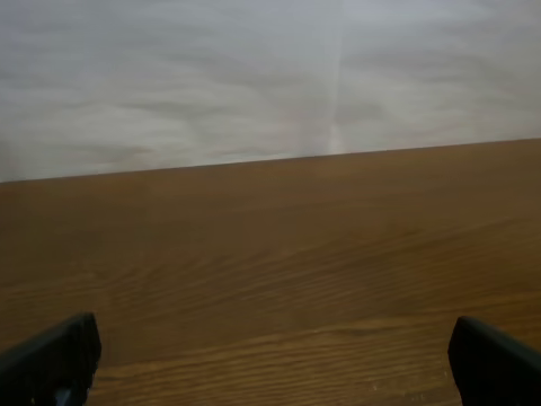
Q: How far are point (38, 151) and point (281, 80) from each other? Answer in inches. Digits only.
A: 15.8
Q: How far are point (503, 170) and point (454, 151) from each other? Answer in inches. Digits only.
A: 3.9
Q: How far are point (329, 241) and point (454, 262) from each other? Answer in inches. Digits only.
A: 5.5
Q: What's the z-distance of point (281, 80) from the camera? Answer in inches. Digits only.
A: 23.6
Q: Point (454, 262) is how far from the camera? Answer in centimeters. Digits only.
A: 40.7
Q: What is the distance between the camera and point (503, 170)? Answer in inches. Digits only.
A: 24.7
